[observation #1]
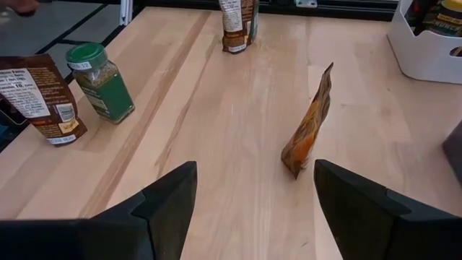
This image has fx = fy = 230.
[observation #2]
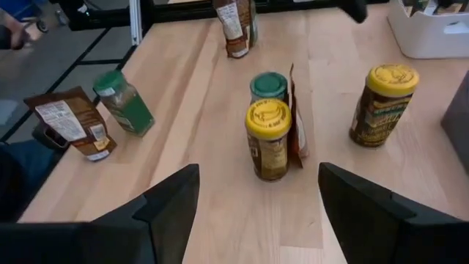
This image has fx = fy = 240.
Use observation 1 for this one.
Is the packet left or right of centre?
left
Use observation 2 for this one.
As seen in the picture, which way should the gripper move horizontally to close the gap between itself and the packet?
left
